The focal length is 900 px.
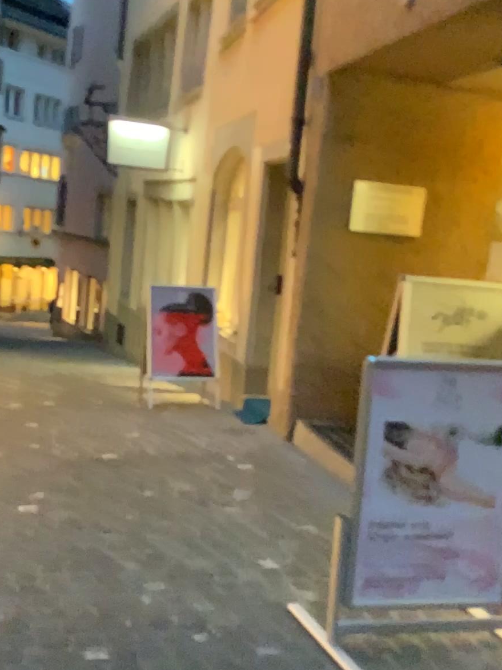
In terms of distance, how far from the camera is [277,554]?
12.9ft

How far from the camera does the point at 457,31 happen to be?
4470mm

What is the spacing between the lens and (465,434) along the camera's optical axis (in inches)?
123

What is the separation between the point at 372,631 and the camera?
123 inches

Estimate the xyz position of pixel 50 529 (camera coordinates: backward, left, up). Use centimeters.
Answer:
(-402, 92, -88)

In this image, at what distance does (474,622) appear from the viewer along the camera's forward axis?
10.8 feet

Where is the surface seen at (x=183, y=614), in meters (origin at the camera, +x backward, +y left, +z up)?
(-3.19, 0.25, -1.01)

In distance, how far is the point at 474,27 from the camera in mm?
4358

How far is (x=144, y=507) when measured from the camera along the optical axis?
4457mm

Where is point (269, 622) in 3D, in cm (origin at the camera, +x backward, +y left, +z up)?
(-319, -7, -104)

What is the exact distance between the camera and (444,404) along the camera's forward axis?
10.1 feet

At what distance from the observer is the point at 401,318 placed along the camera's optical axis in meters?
4.95
